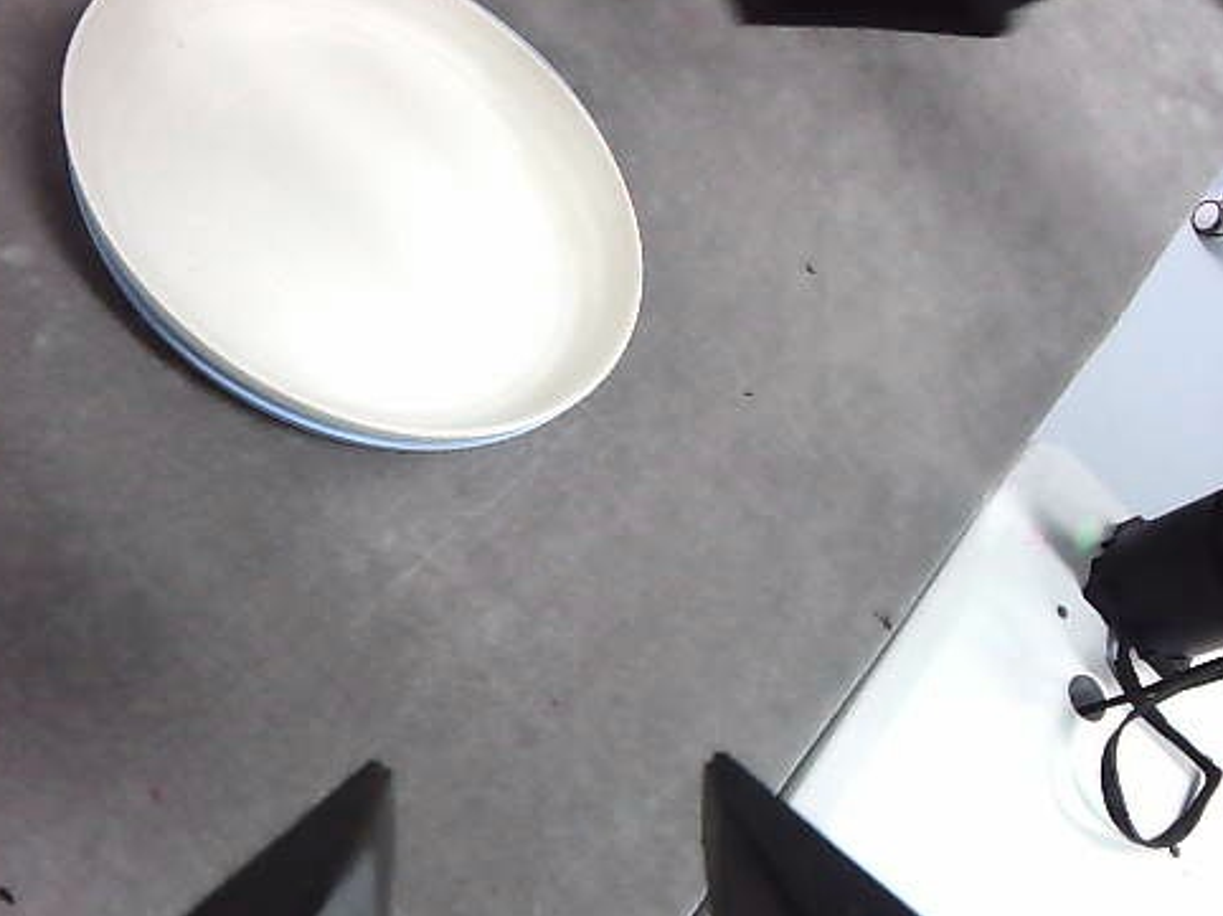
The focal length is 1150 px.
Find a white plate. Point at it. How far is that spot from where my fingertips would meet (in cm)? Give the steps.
Where the fingertips would meet: pixel (561, 793), depth ≈ 12.3 cm
White plate: pixel (356, 171), depth ≈ 41.9 cm
Ahead = object depth - fingertip depth = 41.9 - 12.3 = 29.6 cm
Right of the fingertips ≈ -7.2 cm
Down from the fingertips ≈ -15.5 cm
Distance = √(ahead² + right² + down²) = √(29.6² + (-7.2)² + (-15.5)²) = 34.2 cm
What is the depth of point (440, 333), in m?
0.410
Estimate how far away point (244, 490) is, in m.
0.362
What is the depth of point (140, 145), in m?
0.377
